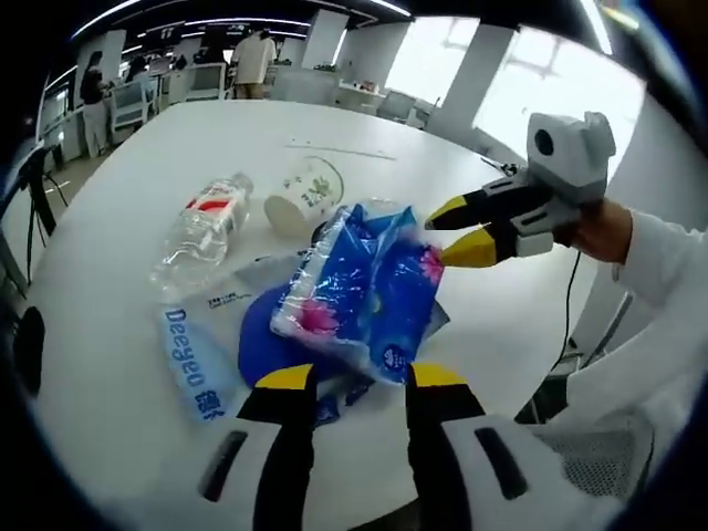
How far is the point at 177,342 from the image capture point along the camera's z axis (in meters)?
0.113

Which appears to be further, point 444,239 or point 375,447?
point 444,239

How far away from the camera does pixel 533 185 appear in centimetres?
16.5

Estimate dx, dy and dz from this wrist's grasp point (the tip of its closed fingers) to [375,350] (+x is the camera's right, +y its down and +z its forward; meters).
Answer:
(0.012, 0.009, 0.028)

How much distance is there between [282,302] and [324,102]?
1641 mm

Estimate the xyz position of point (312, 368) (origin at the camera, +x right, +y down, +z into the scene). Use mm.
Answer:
(-24, 52, 105)

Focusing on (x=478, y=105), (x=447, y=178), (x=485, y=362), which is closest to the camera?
(x=485, y=362)

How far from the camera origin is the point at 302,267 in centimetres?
17.9

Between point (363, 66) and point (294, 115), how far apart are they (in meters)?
5.306

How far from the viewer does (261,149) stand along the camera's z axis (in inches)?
15.25

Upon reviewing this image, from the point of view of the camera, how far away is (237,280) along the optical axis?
0.160 meters

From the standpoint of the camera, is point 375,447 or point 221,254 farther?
point 221,254

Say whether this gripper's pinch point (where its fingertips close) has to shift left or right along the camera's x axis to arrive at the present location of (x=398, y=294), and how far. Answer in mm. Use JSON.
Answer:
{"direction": "right", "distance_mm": 32}

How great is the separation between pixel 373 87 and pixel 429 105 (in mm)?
926

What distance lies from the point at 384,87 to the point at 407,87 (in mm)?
698

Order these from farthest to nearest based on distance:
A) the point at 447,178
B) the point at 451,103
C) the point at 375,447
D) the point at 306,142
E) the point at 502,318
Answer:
the point at 451,103, the point at 447,178, the point at 306,142, the point at 502,318, the point at 375,447

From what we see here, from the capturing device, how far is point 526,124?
1.712 metres

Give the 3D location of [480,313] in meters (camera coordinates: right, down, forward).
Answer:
(0.151, 0.064, 0.264)

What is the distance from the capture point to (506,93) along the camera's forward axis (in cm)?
177.5

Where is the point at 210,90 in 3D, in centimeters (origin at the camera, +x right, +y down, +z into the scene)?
(-147.5, -169.4, 143.2)

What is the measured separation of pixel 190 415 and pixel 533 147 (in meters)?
0.332

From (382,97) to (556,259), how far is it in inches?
130.90

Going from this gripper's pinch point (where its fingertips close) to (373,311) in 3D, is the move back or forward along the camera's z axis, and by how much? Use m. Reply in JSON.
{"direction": "forward", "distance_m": 0.037}

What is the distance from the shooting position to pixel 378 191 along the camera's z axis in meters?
0.394

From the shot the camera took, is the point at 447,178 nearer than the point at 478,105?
Yes

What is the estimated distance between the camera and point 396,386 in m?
0.172

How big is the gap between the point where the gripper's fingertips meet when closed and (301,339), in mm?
41
